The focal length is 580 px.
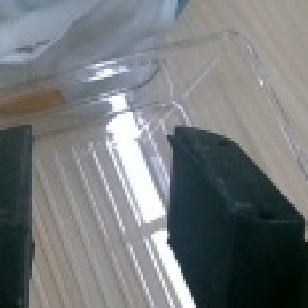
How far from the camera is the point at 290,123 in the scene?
362 mm

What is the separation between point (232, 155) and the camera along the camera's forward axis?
0.096m

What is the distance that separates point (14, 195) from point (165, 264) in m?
0.237

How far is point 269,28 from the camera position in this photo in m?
0.380

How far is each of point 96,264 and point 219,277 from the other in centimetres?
22.1

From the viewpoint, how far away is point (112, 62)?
0.262 m

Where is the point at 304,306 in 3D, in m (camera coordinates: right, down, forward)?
(0.018, 0.019, 0.076)

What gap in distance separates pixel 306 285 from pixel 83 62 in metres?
0.183

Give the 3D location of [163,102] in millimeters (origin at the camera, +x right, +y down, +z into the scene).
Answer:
(4, -30, 338)

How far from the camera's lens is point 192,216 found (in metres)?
0.093

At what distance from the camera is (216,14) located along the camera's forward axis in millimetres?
370

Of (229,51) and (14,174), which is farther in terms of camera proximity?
(229,51)

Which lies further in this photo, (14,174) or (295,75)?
(295,75)

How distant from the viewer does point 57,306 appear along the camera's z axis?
0.283 meters

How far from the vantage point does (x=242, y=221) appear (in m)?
0.077

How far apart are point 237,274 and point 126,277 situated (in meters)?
0.227

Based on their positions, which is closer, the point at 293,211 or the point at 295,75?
the point at 293,211
